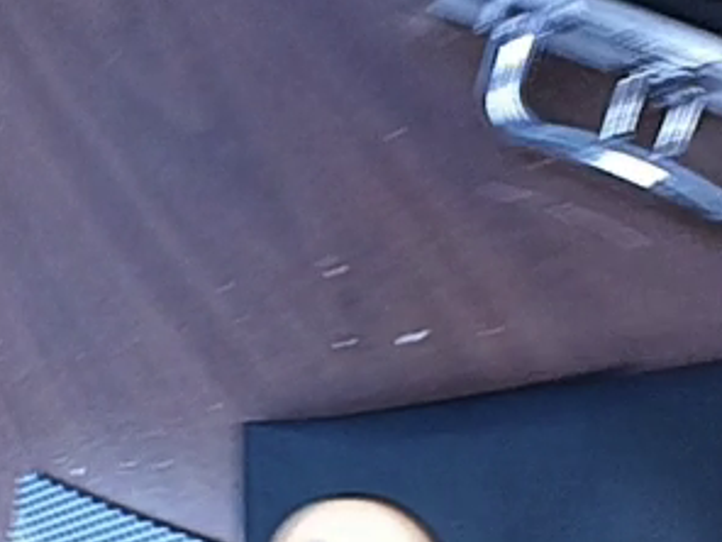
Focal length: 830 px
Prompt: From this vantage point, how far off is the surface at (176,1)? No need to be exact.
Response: Looks like 328 millimeters.

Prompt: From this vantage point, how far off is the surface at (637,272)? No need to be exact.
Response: Looks like 245 millimeters.

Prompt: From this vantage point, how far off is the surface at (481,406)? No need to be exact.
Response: Looks like 232 millimeters.

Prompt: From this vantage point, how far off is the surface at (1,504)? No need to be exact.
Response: Looks like 278 millimeters.

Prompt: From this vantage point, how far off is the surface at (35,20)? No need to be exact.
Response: Looks like 350 millimeters.

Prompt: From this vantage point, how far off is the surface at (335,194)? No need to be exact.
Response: Looks like 280 millimeters.

